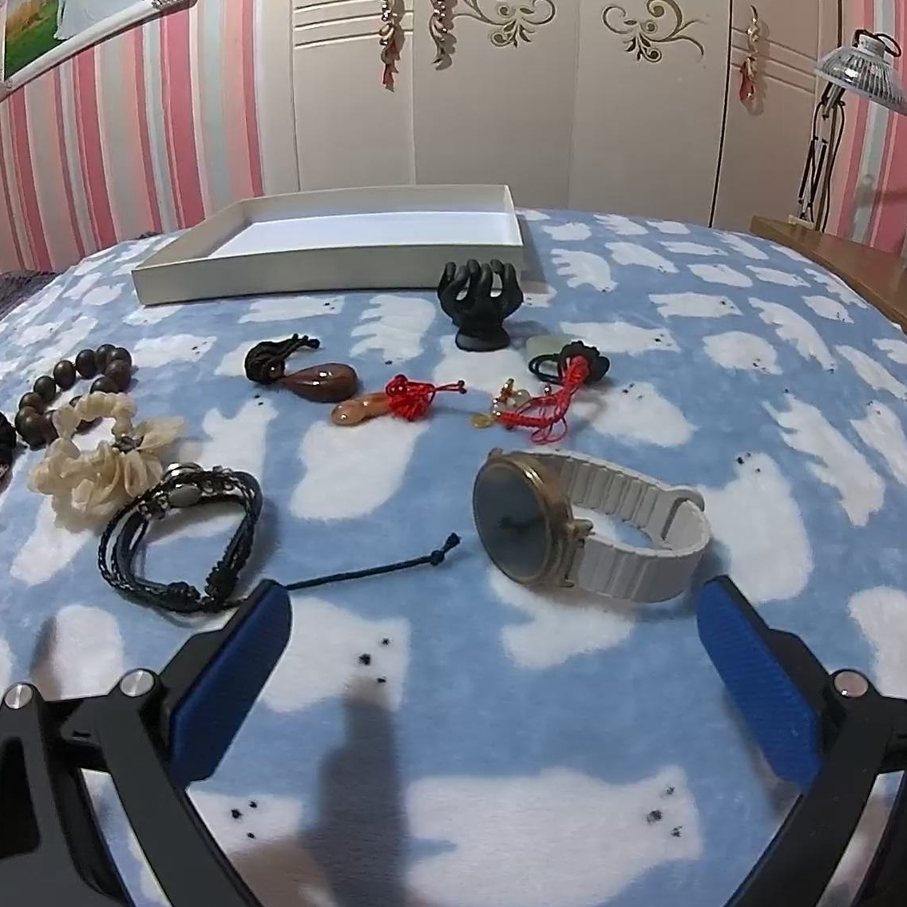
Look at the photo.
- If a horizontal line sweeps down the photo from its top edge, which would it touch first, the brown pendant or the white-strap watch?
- the brown pendant
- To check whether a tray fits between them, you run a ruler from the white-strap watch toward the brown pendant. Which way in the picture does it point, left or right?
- left
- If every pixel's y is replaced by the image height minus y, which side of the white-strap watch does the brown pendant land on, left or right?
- left
